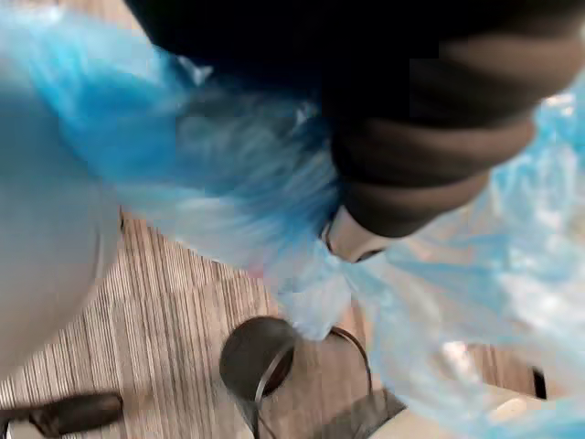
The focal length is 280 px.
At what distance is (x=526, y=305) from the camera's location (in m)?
0.146

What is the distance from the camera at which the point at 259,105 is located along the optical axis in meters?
0.087

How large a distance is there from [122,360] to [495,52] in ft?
2.239

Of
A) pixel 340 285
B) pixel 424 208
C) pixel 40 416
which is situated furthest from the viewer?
pixel 40 416

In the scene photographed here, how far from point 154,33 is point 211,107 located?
0.027m

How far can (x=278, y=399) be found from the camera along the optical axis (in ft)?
2.242

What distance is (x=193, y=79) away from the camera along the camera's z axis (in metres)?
0.084

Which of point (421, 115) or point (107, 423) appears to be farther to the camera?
point (107, 423)

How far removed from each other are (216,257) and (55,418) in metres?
0.606

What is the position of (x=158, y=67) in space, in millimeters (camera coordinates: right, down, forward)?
(-43, -48, 84)

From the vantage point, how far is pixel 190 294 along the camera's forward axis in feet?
1.985

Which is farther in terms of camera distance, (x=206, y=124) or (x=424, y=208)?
(x=206, y=124)

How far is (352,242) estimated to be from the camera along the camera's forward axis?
0.092 m

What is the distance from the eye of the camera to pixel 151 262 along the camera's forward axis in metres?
0.572

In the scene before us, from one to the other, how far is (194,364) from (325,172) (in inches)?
25.19

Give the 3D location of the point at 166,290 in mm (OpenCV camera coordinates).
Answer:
(-281, 132, 582)

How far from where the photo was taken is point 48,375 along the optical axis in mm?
478

